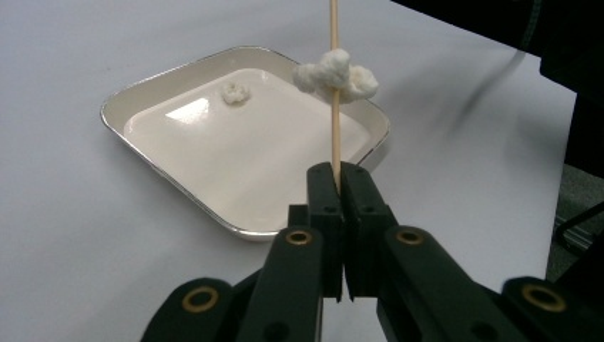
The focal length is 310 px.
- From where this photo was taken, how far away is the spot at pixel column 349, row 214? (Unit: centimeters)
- 8.5 cm
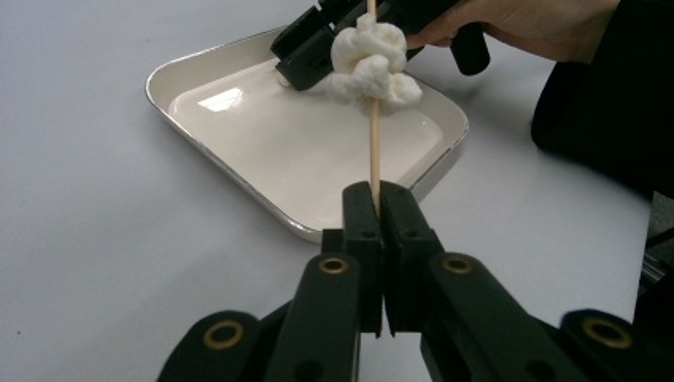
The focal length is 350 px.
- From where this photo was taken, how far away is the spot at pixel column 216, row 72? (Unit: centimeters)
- 21.9 cm
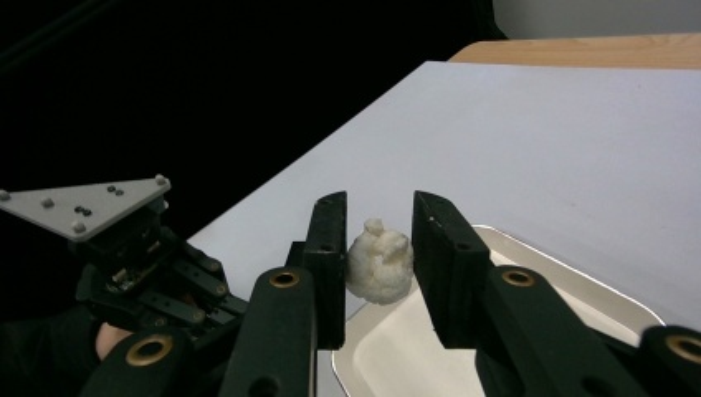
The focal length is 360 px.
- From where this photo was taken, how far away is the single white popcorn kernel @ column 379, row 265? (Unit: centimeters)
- 8.2 cm
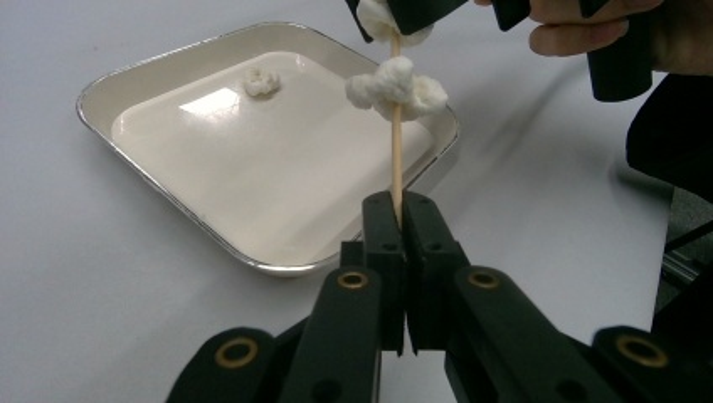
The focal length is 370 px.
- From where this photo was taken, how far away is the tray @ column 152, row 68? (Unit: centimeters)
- 19.3 cm
